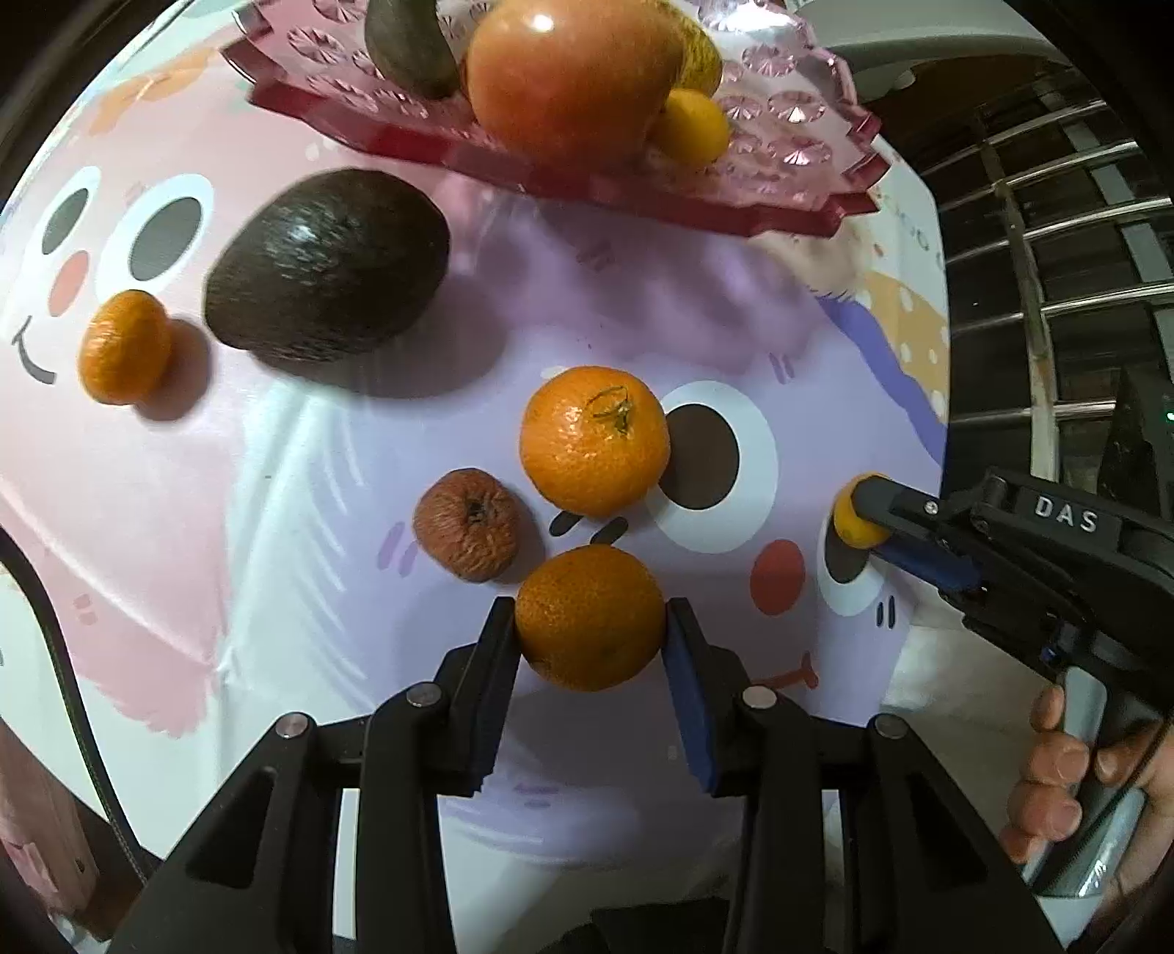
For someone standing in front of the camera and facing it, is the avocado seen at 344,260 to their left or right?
Right
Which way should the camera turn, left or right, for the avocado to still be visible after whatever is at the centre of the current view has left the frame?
Left
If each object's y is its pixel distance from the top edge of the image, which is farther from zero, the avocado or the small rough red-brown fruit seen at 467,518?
The small rough red-brown fruit
